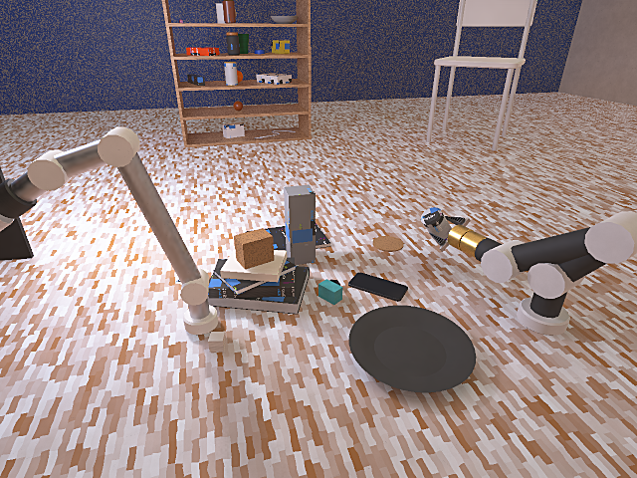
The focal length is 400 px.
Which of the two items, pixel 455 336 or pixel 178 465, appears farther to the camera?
pixel 455 336

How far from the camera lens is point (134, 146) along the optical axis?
715mm

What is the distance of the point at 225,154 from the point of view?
2189 millimetres

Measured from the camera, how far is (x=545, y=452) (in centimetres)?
65.7

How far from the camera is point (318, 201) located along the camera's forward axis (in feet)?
5.260

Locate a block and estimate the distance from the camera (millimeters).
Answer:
(330, 292), 996 millimeters

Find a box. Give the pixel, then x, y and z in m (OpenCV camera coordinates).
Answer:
[300, 223], at (-0.051, -0.043, 1.115)

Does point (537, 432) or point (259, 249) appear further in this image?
point (259, 249)

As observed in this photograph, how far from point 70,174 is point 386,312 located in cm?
71.3

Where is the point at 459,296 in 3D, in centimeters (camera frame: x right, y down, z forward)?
(36.6, 14.9, 104.0)

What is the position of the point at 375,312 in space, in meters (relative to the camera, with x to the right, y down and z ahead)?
(0.135, 0.173, 0.948)

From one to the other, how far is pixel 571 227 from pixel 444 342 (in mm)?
846

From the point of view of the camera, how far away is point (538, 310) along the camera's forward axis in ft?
3.000

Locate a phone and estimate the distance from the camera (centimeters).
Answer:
(378, 286), 106.4 centimeters

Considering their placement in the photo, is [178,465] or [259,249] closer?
[178,465]

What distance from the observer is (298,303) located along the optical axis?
0.976 m

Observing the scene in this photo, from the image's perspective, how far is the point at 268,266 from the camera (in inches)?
39.00

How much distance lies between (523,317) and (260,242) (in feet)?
2.107

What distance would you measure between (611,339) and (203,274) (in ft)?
3.033

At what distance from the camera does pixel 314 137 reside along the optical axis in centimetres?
253.2
